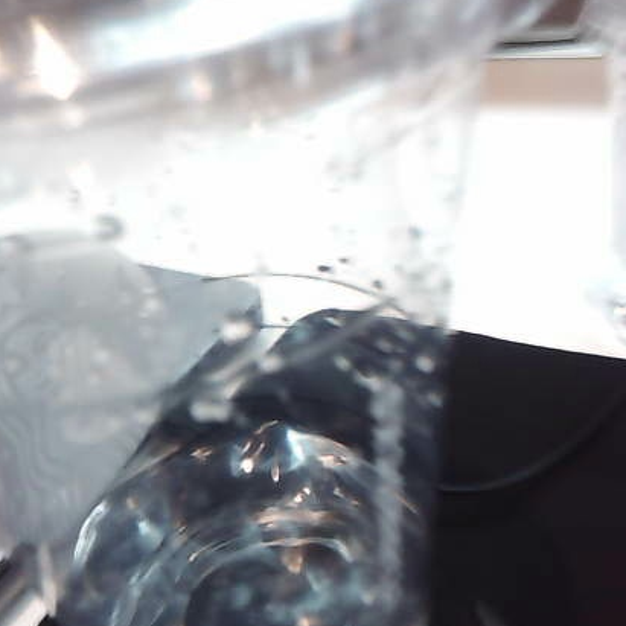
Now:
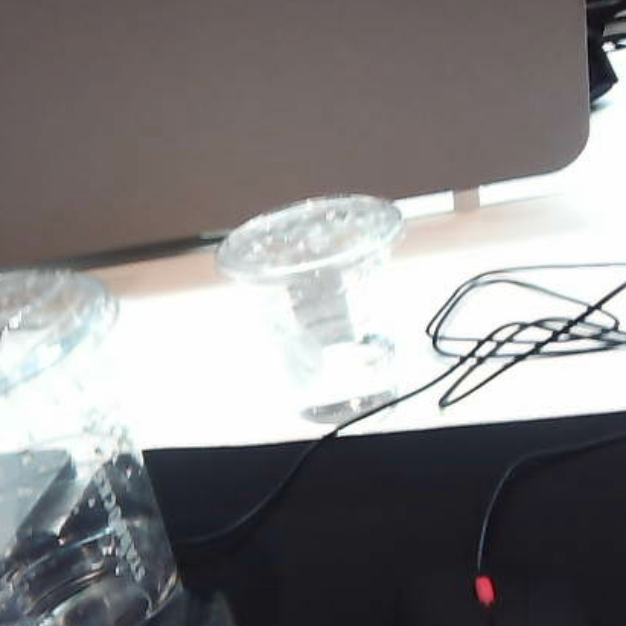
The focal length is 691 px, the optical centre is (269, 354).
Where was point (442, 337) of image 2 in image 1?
out of view
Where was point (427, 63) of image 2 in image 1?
out of view
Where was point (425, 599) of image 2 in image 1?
out of view
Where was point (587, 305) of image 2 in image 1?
out of view
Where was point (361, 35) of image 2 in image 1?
out of view
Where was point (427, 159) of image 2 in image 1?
out of view
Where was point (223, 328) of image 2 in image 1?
[485, 164]
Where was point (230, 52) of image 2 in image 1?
out of view
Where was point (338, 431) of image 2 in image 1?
out of view
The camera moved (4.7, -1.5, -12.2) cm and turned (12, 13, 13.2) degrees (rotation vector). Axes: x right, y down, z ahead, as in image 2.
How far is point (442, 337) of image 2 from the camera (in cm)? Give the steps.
Same point in image 1: out of view, so can't triangulate
Estimated depth: about 43.8 cm
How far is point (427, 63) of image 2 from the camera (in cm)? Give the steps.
Same point in image 1: out of view, so can't triangulate
Estimated depth: about 56.3 cm
